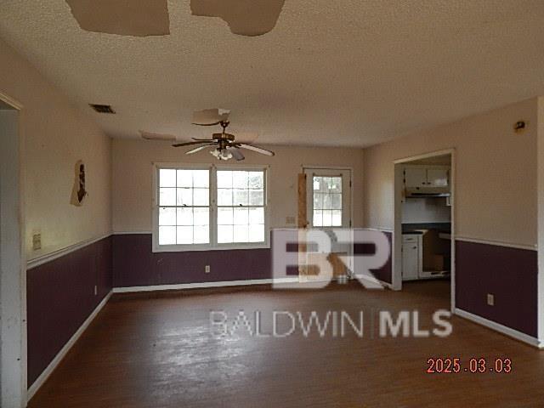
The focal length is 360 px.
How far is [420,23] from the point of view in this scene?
2.05 m

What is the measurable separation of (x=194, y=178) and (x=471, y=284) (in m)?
4.26

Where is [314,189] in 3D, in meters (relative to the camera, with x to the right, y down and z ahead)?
(0.78, -0.25, 6.55)

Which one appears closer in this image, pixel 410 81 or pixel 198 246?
pixel 410 81

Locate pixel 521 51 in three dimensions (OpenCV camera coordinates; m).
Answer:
(1.69, -1.03, 2.45)

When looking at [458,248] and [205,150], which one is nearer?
[458,248]

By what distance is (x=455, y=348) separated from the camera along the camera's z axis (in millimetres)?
3445

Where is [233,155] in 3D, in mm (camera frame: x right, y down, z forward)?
(-429, -533, 4016)

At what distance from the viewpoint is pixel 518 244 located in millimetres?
3654

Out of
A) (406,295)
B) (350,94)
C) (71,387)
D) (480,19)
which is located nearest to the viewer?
(480,19)

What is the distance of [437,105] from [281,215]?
3270 millimetres

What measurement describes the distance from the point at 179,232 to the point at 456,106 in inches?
170

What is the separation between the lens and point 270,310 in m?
4.73

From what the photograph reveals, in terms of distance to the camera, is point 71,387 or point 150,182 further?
point 150,182

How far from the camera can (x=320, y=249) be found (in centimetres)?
650

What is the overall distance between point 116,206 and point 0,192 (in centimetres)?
339

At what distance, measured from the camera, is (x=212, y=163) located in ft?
19.8

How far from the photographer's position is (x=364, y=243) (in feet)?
21.7

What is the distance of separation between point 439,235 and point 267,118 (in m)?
4.48

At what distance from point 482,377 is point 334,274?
146 inches

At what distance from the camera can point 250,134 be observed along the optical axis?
209 inches

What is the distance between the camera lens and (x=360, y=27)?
2.10m

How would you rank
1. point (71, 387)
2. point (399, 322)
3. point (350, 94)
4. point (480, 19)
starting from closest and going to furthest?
point (480, 19) < point (71, 387) < point (350, 94) < point (399, 322)
